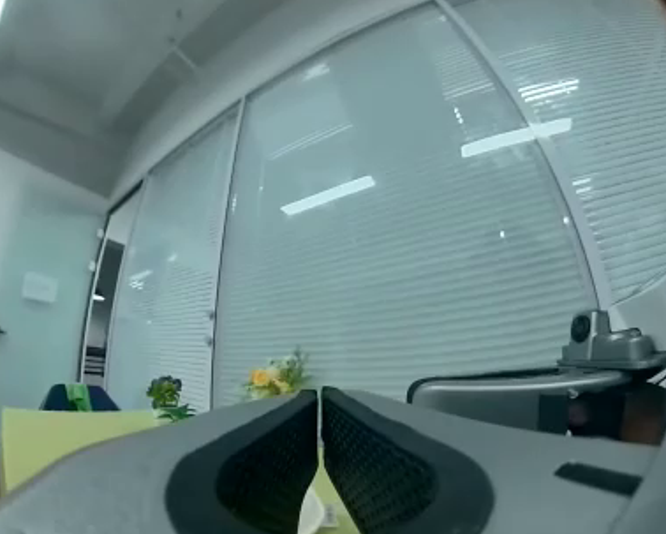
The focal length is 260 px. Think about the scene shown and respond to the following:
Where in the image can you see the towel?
(310, 517)

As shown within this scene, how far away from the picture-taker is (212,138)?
1.35 m

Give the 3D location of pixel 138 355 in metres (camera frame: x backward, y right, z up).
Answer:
(-1.112, -0.974, -0.458)

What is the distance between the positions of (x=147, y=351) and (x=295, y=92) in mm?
1419

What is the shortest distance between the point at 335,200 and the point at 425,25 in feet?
2.74

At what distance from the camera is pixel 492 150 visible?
592mm

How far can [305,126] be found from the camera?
961 millimetres

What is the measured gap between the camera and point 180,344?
0.96 meters

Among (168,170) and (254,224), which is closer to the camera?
(254,224)

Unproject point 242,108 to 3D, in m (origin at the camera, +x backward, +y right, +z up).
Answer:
(-1.238, -0.476, 0.853)

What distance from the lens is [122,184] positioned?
2045mm

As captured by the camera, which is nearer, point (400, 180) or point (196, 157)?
point (400, 180)

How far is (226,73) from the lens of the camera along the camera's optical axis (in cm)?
155.1

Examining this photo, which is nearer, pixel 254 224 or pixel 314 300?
pixel 314 300

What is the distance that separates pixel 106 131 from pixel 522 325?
3.70m

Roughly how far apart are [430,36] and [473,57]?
0.761ft

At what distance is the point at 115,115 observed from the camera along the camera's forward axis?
2114mm

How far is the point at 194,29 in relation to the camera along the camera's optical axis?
158.3 cm
